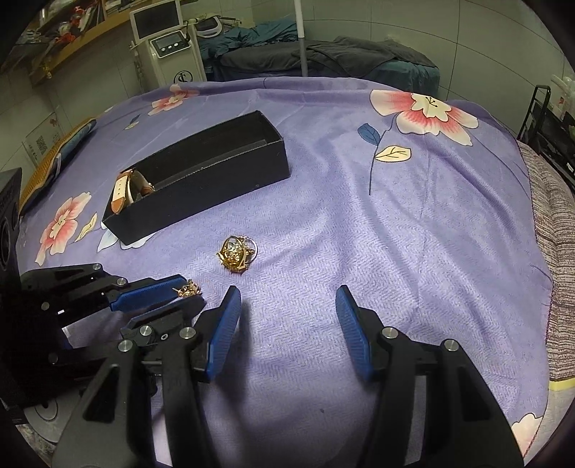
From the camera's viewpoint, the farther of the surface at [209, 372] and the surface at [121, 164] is the surface at [121, 164].
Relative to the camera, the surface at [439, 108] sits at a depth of 21.7 centimeters.
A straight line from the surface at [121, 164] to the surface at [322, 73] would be 72.7 centimeters long.
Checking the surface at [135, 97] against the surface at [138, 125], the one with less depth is the surface at [138, 125].
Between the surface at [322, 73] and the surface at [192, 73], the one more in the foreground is the surface at [322, 73].
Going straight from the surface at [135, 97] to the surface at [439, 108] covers 99.1 centimeters.
